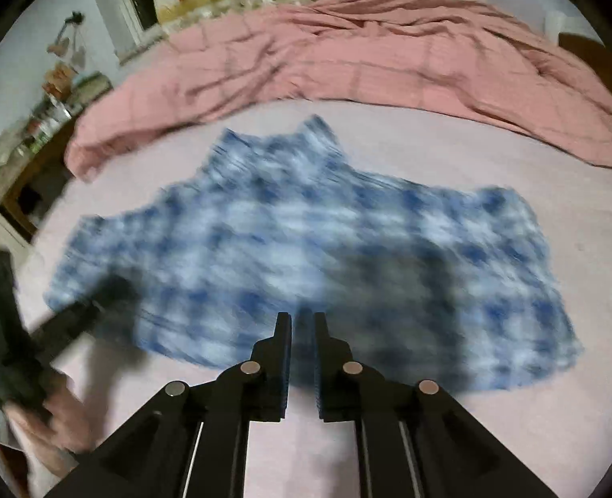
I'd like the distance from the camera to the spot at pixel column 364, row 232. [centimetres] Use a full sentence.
The z-distance from the camera to the spot at pixel column 364, row 232 is 18.7 cm.
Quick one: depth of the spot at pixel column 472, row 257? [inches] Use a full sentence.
The range from the camera to the spot at pixel column 472, row 257 is 6.5 in.
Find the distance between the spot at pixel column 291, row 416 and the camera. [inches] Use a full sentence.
The camera sees the spot at pixel column 291, row 416 at a depth of 5.6 in.
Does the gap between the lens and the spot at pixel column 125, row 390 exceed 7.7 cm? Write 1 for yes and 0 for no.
1
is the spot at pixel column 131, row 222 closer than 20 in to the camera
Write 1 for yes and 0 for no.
1
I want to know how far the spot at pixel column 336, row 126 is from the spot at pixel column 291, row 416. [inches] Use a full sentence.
As the crow flies, the spot at pixel column 336, row 126 to the spot at pixel column 291, row 416 is 14.4 in.
